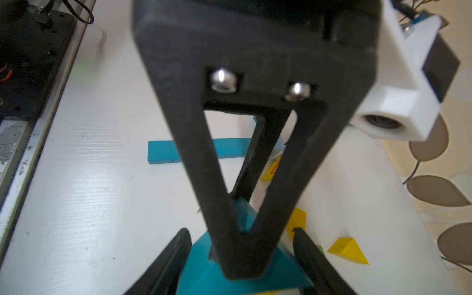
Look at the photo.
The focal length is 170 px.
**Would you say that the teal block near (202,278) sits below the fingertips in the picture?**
yes

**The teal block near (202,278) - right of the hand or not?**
no

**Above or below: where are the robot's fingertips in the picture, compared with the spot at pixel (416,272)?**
above

